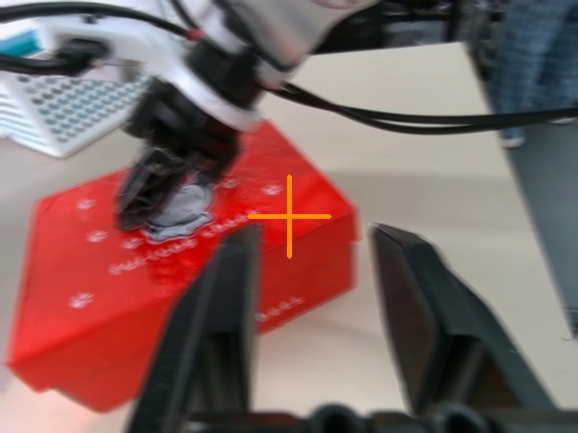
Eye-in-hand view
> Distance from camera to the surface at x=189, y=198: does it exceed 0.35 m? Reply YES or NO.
NO
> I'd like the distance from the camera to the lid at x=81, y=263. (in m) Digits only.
0.216
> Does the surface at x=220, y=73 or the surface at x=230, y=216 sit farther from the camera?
surface at x=230, y=216
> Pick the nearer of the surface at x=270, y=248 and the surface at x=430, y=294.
surface at x=430, y=294
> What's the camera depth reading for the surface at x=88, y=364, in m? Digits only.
0.191
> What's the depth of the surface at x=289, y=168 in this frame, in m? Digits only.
0.254
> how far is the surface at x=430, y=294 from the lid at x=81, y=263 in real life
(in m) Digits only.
0.214
